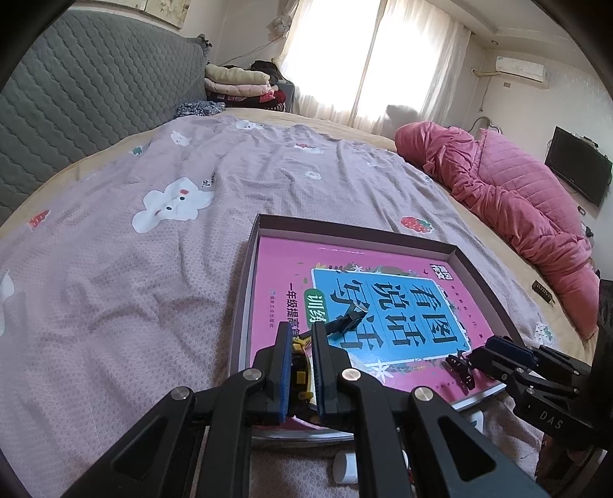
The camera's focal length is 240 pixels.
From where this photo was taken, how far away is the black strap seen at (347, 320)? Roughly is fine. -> around 18 centimeters
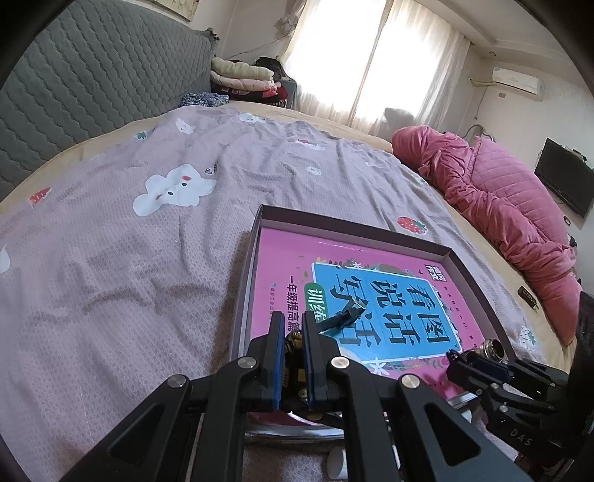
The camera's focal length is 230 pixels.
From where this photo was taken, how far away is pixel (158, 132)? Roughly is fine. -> around 39 centimeters
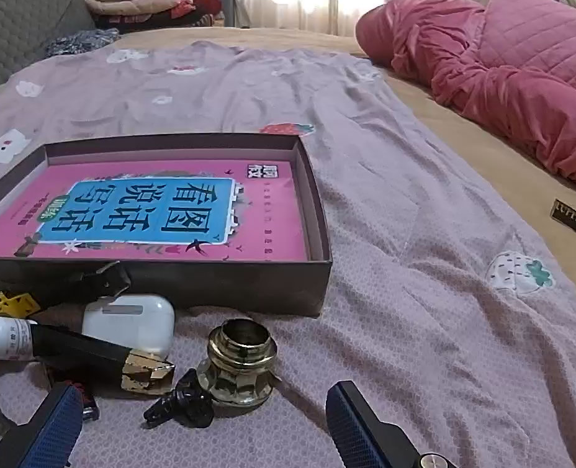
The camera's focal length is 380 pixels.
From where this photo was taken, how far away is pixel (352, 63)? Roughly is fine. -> around 91 centimeters
